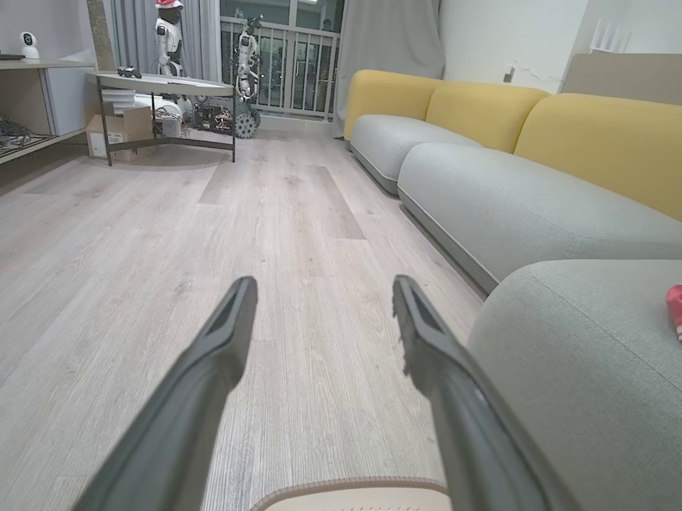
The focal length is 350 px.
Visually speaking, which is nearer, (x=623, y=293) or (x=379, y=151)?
(x=623, y=293)

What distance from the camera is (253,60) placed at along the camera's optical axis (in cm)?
285.7

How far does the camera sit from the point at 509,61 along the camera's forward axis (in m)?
2.368

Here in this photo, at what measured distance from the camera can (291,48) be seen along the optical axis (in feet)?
11.230

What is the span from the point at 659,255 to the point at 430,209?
29.99 inches

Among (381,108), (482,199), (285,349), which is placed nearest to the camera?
(285,349)

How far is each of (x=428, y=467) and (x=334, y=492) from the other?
265 mm

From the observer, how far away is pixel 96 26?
2.072 m

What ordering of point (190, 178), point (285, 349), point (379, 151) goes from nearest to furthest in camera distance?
point (285, 349) < point (190, 178) < point (379, 151)

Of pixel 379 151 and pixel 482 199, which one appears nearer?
pixel 482 199

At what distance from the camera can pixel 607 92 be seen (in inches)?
64.37

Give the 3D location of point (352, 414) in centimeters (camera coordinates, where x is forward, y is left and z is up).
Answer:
(69.4, -2.1, -31.4)

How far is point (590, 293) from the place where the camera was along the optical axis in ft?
1.759

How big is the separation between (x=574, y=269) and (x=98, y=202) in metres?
1.643

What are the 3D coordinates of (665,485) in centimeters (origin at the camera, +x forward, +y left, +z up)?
(36.2, -34.8, -24.7)

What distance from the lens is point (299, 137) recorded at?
10.667 feet

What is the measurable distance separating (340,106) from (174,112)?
1584 millimetres

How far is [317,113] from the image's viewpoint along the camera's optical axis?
12.178 feet

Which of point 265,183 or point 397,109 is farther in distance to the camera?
point 397,109

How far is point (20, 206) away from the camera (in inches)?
50.65

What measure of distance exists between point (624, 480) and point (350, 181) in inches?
76.44

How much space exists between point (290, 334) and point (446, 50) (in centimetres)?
338.4

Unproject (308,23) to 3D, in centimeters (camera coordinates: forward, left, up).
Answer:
(334.1, 32.1, 231.1)
